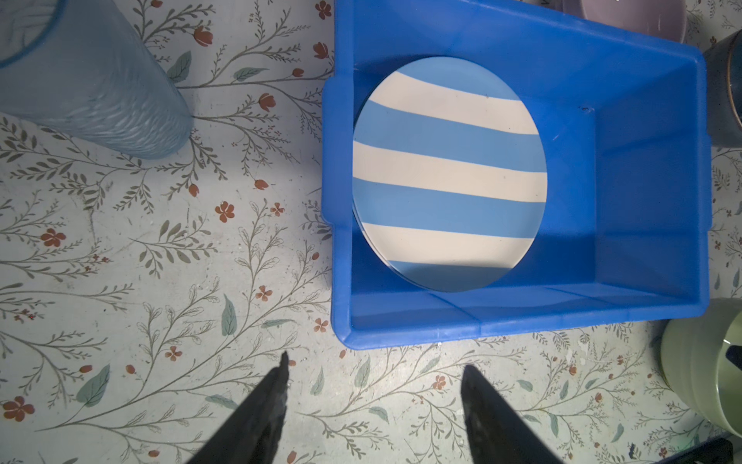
Question: Consider the blue tumbler at pixel <88, 80>. Is the blue-white striped plate at pixel <449, 172> to its right or its left in the image?
Answer: right

Question: How does the blue tumbler at pixel <88, 80> compare with the blue-white striped plate at pixel <449, 172> in distance from the camera? Answer farther or closer.
Answer: closer

Question: Taking the blue-white striped plate at pixel <449, 172> as the starting point, is the blue tumbler at pixel <88, 80> up or down in the frame?
Answer: up

